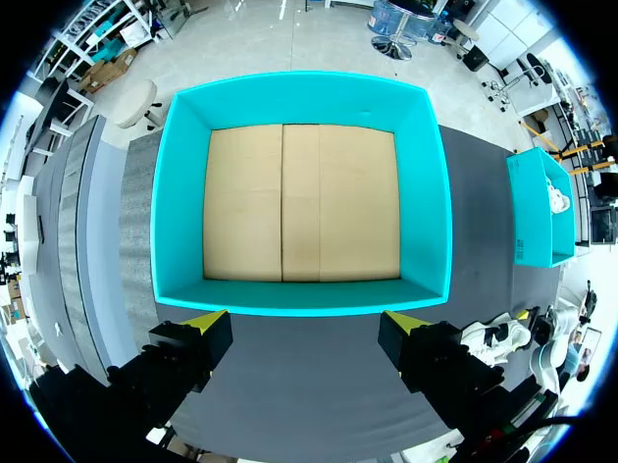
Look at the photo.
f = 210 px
Give the 3D distance separating the point at (408, 262) and the point at (253, 94). Answer in millimetres.
360 millimetres

Give the 3D distance separating the point at (158, 101) and the point at (365, 131). Answer in millimetres.
533 millimetres

Give the 3D distance separating the point at (449, 231) and the point at (340, 321). Answer in millimetres.
237 millimetres

Ranking the point at (408, 262) and the point at (158, 101) by distance from the camera, which comes out farther?
the point at (158, 101)

Which one's further back, the point at (253, 94) or the point at (365, 131)?
the point at (365, 131)

Depth check: which is nearer the camera, the point at (412, 182) or the point at (449, 231)?
the point at (449, 231)

distance from camera to the point at (340, 321)? Answer in millimetres.
343 millimetres

